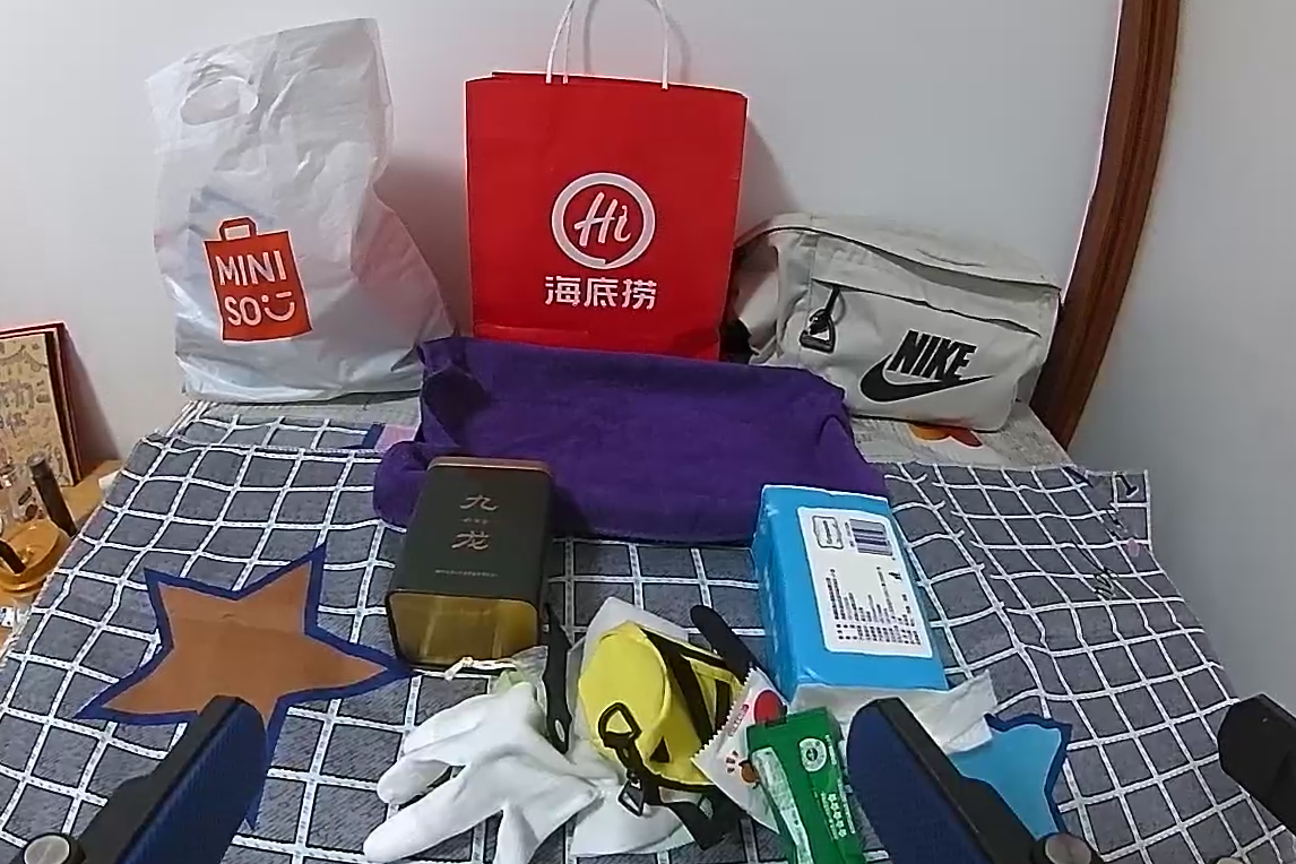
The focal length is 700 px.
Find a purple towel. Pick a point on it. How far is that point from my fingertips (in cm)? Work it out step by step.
Where the fingertips would meet: pixel (557, 686), depth: about 13.1 cm
Purple towel: pixel (655, 447), depth: about 55.6 cm
Ahead = object depth - fingertip depth = 55.6 - 13.1 = 42.5 cm
Right of the fingertips: about 7.8 cm
Down from the fingertips: about -8.2 cm
Distance = sqrt(ahead^2 + right^2 + down^2) = sqrt(42.5^2 + 7.8^2 + (-8.2)^2) = 44.0 cm
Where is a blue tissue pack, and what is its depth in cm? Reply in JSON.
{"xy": [830, 559], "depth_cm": 37.8}
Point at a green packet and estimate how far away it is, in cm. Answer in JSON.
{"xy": [793, 753], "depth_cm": 30.2}
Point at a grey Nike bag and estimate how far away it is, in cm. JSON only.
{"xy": [931, 329], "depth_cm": 56.9}
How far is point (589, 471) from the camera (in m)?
0.523
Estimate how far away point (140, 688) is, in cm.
34.7
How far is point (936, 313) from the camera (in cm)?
56.6
